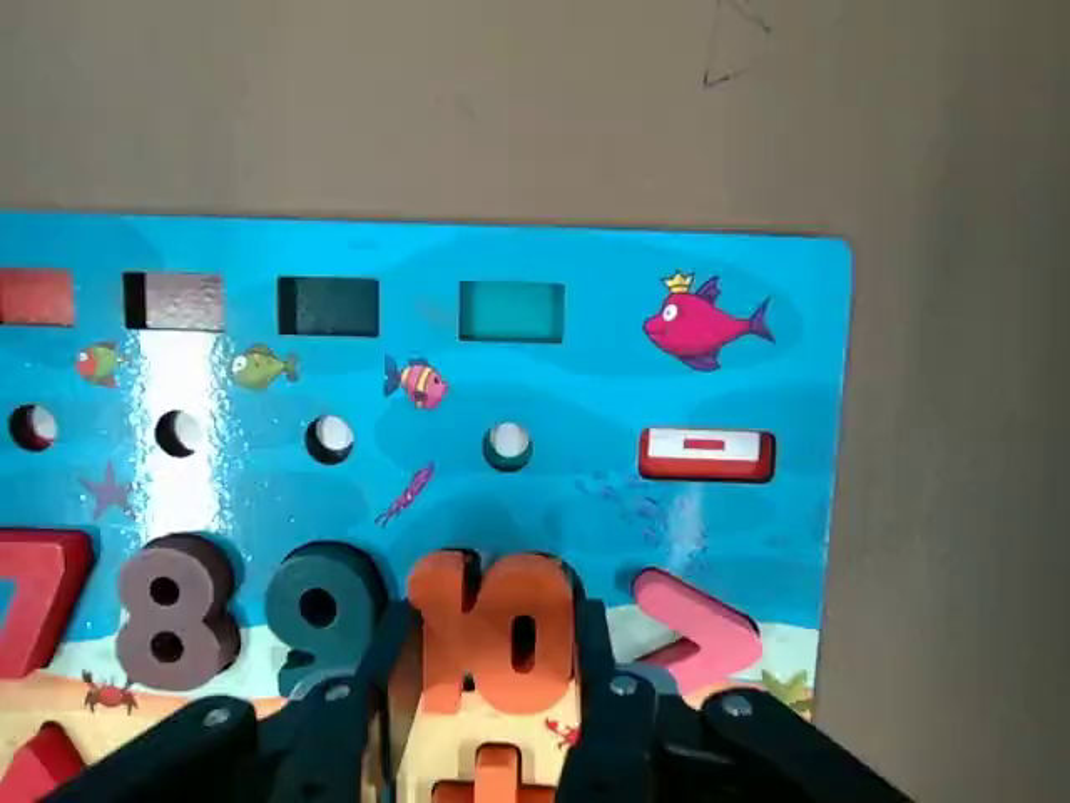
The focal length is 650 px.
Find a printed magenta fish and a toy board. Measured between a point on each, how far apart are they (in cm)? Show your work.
Printed magenta fish: pixel (425, 385), depth: about 16.1 cm
Toy board: pixel (243, 392), depth: about 16.3 cm
Offset across the image: about 4.6 cm
Depth offset = 16.3 - 16.1 = 0.2 cm
Distance = sqrt(offset across the image^2 + depth offset^2) = sqrt(4.6^2 + 0.2^2) = 4.6 cm
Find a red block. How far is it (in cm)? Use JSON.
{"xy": [45, 561], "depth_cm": 16.3}
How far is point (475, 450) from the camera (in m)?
0.16
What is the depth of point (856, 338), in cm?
16.0
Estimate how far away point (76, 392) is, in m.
0.16
